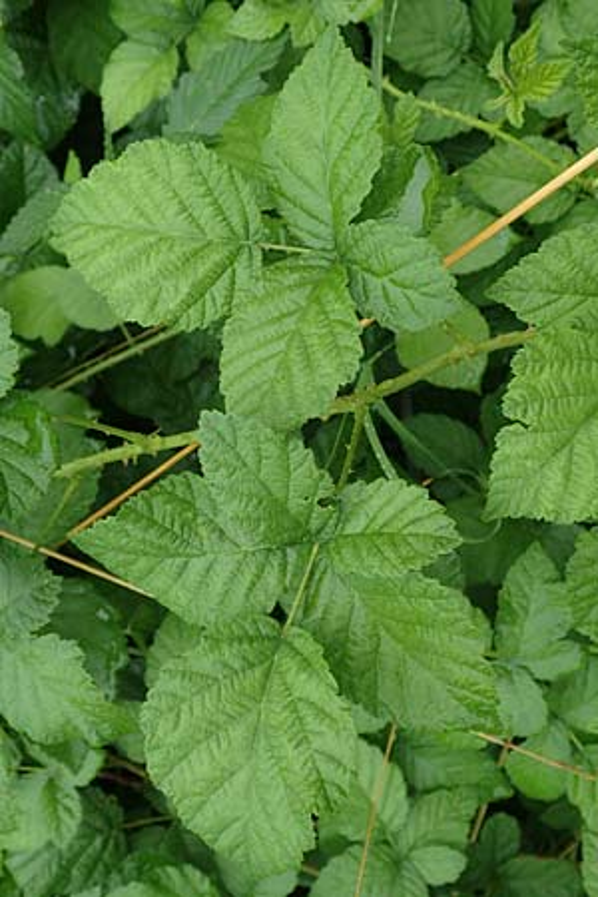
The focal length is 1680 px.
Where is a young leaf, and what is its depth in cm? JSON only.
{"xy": [250, 742], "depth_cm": 52.0}
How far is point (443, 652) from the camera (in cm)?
52.9
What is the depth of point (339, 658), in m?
0.538
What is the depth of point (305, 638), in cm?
52.7
